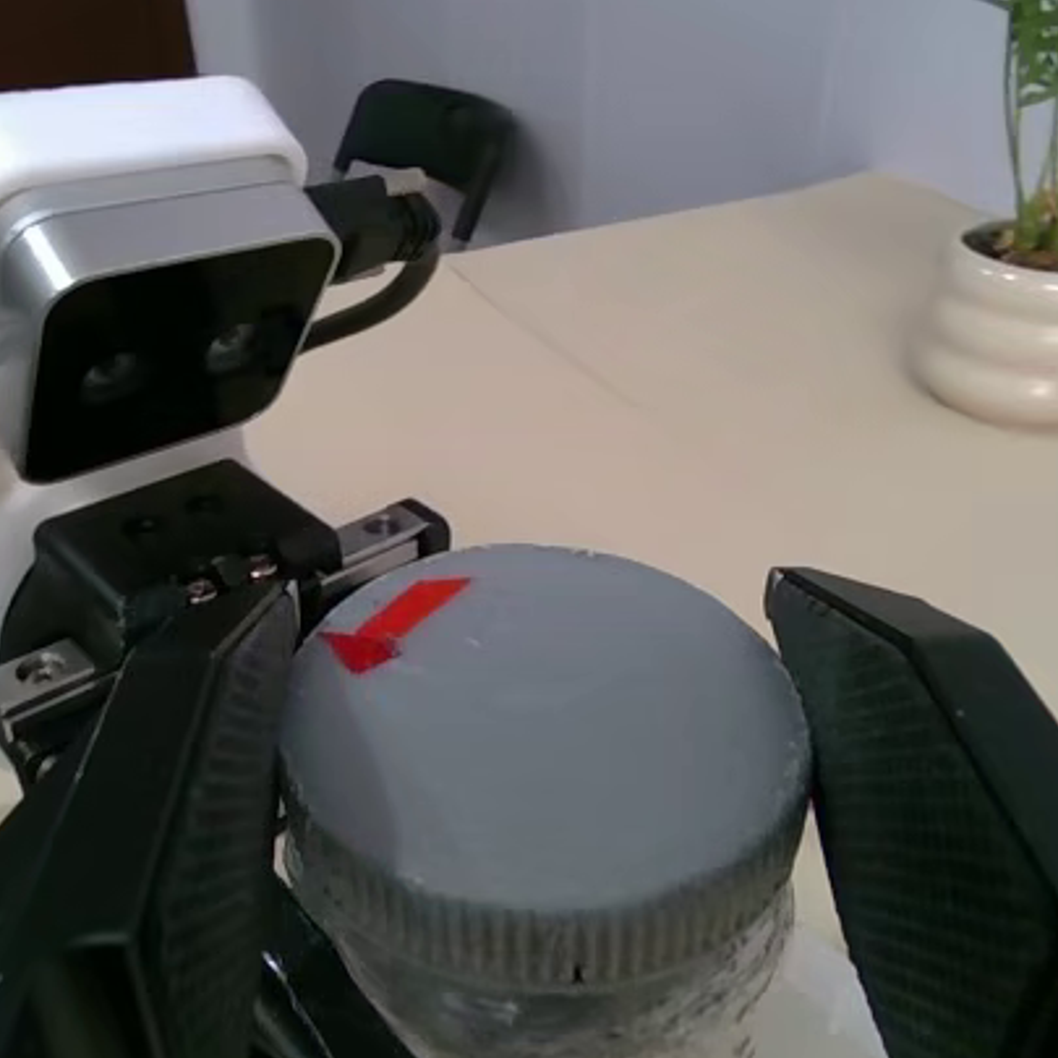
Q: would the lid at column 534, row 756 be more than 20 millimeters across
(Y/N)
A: Y
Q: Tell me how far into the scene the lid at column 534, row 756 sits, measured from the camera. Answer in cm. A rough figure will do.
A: 9
